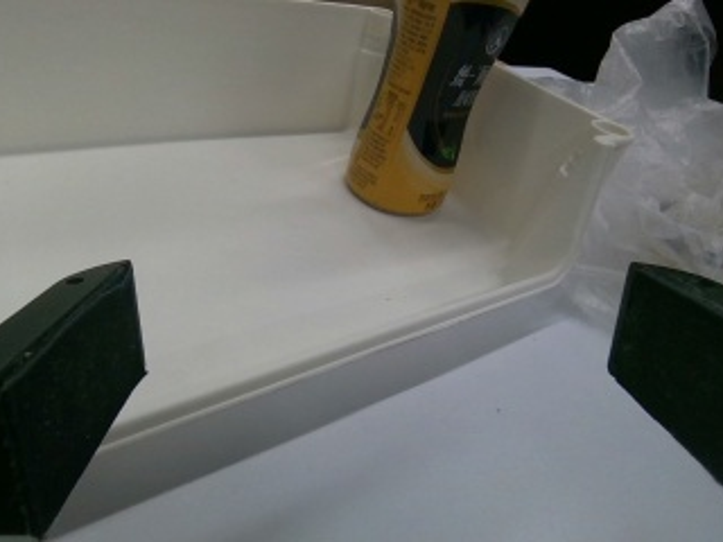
> How far away does the surface at column 315, row 506 sit from the point where this was shot?
[A] 145mm
[B] 227mm
A
> Taking the surface at column 208, row 283 as the reference, how far behind it is the bottle at column 428, row 100 in depth?
[A] 41mm
[B] 26mm
A
> Give me the depth of the surface at column 188, row 351.
[A] 18mm
[B] 177mm
[C] 38mm
[D] 82mm
B
> The surface at column 254, row 506 or the surface at column 353, row 385, which one's closer?
[A] the surface at column 353, row 385
[B] the surface at column 254, row 506
B
> Need depth of the surface at column 206, row 195 from the camera.
[A] 178mm
[B] 254mm
B
> The surface at column 240, row 25 is how far from the camera?
[A] 577mm
[B] 275mm
B
> How far off is the surface at column 188, row 351 from the bottle at column 428, row 100?
[A] 80mm
[B] 165mm
B
